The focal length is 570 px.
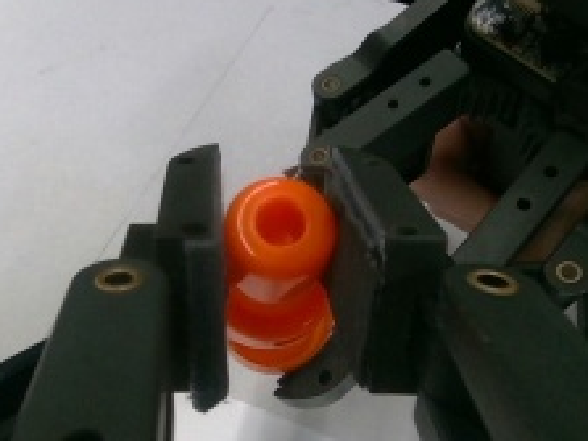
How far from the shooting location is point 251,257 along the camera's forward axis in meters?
0.098

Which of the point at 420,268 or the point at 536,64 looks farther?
the point at 536,64

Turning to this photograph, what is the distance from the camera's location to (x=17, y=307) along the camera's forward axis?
203mm

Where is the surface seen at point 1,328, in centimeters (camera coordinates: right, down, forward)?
(-10.6, 3.9, 19.6)

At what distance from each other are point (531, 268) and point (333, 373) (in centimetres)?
5.0

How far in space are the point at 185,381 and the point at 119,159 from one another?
0.662ft

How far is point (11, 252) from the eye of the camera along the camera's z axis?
0.716 feet

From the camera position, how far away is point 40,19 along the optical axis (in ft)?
1.075

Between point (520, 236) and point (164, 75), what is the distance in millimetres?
239

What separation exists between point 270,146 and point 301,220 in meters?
0.199

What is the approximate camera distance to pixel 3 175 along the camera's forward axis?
0.243 metres

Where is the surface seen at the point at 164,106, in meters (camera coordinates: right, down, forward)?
(-0.068, -0.059, 0.299)

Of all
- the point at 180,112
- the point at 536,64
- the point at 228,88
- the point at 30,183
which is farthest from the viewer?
the point at 228,88

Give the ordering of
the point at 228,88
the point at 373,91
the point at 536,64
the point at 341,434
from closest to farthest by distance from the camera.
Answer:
the point at 536,64
the point at 373,91
the point at 341,434
the point at 228,88

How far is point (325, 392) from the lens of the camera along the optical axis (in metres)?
0.125

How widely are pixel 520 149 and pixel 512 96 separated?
1.4 centimetres

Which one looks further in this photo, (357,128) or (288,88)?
(288,88)

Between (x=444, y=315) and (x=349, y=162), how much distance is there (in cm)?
3.7

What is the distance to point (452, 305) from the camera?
7.4 centimetres

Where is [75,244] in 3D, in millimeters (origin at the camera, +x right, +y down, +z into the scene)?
(-90, 10, 228)

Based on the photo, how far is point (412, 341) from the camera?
0.282ft

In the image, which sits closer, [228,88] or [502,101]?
[502,101]

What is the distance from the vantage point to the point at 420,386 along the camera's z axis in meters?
0.085
